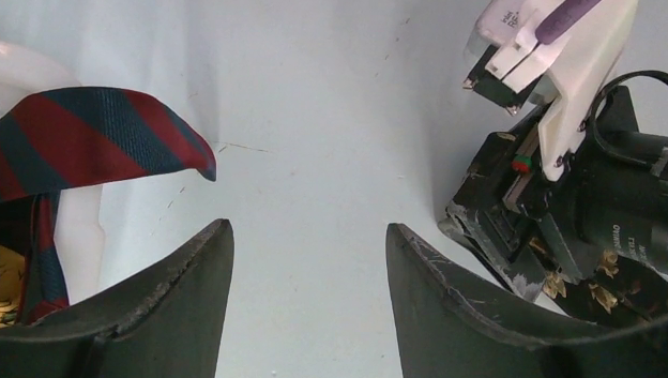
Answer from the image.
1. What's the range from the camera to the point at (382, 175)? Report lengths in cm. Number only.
31.5
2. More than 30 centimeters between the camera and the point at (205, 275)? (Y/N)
N
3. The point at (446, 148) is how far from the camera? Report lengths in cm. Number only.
33.0
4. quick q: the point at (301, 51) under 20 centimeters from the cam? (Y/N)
N
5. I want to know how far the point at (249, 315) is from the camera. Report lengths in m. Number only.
0.287
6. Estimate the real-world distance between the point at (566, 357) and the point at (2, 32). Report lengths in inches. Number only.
12.2
